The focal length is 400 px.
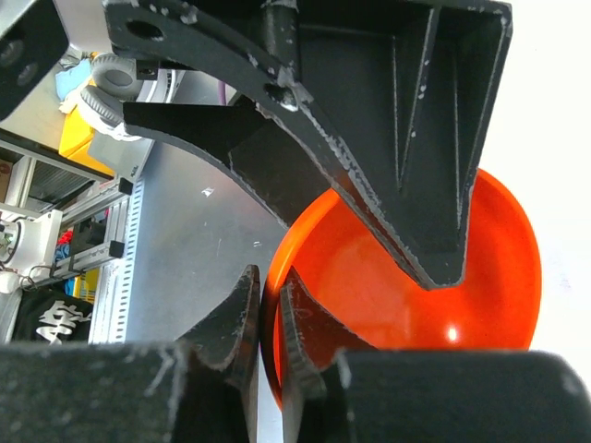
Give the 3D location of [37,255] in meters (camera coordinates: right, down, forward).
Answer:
(-0.563, 0.074, 0.834)

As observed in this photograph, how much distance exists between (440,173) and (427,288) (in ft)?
0.12

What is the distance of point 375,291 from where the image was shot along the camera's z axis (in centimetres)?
19.0

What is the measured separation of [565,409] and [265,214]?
0.47 metres

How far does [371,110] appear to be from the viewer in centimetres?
11.2

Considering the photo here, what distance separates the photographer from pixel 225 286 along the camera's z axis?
0.50 metres

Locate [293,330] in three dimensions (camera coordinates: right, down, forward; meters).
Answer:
(-0.001, 0.024, 0.086)

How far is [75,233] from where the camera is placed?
84.7 cm

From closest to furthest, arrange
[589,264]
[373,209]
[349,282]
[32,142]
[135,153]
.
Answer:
[373,209] < [349,282] < [589,264] < [135,153] < [32,142]

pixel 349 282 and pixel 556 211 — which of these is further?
pixel 556 211

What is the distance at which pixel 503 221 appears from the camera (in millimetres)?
171

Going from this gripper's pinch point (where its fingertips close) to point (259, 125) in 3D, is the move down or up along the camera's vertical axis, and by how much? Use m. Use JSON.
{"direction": "up", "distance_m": 0.065}

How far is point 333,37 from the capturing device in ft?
0.35

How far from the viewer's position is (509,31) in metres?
0.11

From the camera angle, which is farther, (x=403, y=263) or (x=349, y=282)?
(x=349, y=282)

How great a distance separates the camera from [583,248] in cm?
28.9

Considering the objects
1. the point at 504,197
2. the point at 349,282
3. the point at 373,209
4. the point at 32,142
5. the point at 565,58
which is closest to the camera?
the point at 373,209

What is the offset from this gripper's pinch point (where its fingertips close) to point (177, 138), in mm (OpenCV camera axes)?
(-43, -56, 24)

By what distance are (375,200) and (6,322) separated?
1040 millimetres

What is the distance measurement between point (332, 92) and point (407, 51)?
0.075ft

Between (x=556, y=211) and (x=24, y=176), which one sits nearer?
(x=556, y=211)

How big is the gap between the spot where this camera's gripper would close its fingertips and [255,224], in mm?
357

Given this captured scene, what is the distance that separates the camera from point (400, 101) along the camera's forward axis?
11.3 cm

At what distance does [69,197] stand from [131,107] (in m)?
2.98

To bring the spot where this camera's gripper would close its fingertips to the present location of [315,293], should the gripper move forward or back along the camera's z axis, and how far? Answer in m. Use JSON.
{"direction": "forward", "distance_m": 0.024}

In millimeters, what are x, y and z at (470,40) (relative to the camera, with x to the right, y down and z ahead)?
(49, -51, 114)

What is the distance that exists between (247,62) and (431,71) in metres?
0.06
